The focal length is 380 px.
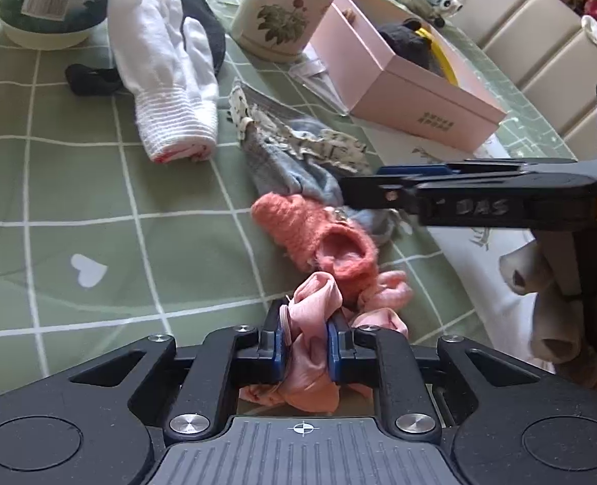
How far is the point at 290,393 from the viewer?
117 mm

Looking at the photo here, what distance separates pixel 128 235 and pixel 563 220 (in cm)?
19.1

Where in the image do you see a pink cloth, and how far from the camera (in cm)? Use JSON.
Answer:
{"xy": [311, 322], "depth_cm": 12.6}

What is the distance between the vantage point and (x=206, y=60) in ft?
0.764

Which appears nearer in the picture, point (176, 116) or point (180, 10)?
point (176, 116)

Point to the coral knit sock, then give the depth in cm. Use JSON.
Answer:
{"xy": [316, 235], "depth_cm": 17.0}

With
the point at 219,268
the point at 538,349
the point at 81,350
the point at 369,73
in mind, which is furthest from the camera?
the point at 369,73

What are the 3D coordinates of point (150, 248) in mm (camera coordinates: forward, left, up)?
(155, 63, -3)

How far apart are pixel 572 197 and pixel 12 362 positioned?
230mm

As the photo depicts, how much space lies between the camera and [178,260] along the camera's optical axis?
0.521 ft

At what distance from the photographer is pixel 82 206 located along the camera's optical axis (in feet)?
0.481

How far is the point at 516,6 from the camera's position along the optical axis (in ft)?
2.791

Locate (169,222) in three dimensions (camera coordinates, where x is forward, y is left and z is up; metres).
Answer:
(0.167, 0.058, 0.009)

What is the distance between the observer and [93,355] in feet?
0.388

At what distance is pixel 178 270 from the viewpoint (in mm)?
156

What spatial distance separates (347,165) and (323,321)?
0.124 m

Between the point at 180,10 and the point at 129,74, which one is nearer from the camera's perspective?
the point at 129,74

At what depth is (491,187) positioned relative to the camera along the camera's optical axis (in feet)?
0.497

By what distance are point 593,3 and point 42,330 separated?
4.598 feet
